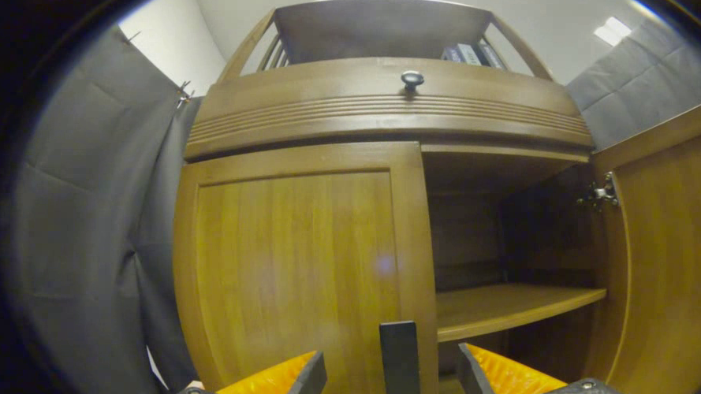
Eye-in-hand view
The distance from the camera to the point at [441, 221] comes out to 54.9 cm.
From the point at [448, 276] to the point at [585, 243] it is 32.6 cm.
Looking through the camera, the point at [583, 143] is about 25.5 cm away.
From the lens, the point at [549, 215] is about 36.2 cm away.
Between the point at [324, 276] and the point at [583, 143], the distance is 42.1 cm.
